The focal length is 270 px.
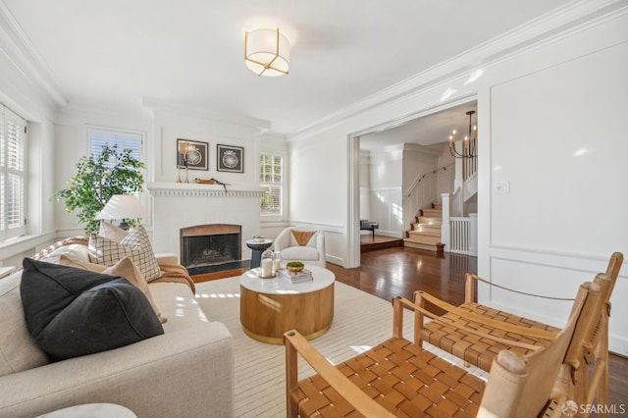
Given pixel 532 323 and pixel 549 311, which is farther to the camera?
pixel 549 311

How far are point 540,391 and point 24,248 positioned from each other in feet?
14.9

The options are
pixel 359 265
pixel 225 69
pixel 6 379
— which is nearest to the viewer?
pixel 6 379

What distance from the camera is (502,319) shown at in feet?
5.23

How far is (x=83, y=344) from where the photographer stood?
883mm

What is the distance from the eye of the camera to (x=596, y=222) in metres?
2.07

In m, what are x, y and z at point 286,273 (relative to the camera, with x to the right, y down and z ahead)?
(-0.25, 0.58, 2.41)

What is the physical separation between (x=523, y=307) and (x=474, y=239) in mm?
3464

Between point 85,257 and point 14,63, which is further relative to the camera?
point 14,63

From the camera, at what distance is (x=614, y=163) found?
1.99 m

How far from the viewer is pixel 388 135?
20.1ft

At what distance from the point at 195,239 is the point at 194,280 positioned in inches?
36.6

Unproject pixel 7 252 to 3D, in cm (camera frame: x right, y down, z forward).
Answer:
(-308, 44, 267)

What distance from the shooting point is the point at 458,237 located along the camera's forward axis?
5938 mm

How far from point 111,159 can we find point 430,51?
4911mm

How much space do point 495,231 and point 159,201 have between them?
4.52 meters

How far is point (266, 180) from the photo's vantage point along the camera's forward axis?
19.4 feet

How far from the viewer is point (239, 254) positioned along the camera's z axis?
4.93m

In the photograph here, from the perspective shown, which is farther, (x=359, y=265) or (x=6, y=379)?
(x=359, y=265)

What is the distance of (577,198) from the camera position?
2.15 meters

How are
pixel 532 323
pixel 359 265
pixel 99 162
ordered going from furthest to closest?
pixel 359 265
pixel 99 162
pixel 532 323

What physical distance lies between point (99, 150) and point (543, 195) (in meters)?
5.91

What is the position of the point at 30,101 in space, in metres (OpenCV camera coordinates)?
(-3.37, -1.28, 3.17)
